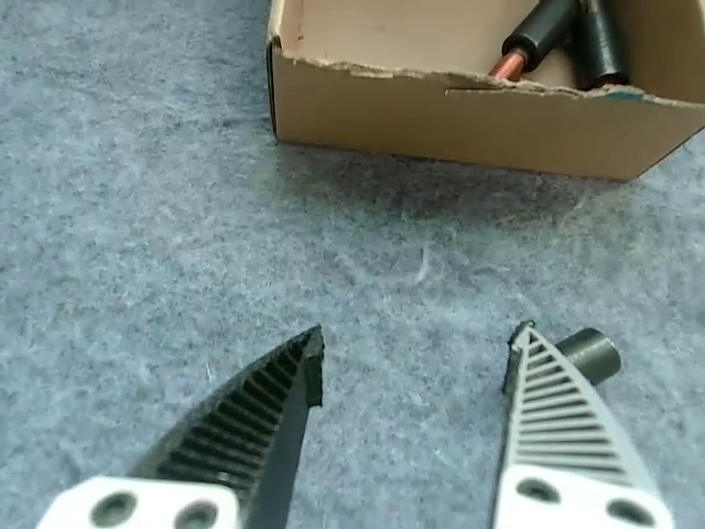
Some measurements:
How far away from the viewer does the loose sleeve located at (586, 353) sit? About 6.4 in
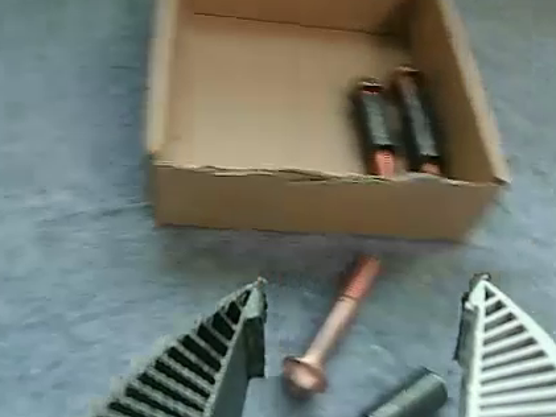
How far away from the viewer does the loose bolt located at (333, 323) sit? About 9.7 in
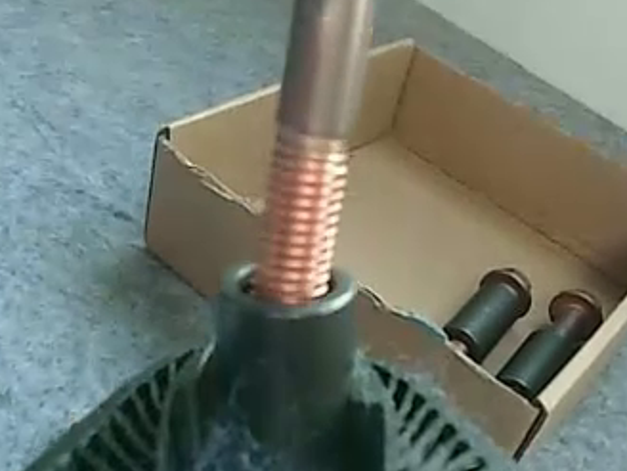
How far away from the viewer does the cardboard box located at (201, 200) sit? About 10.9 in
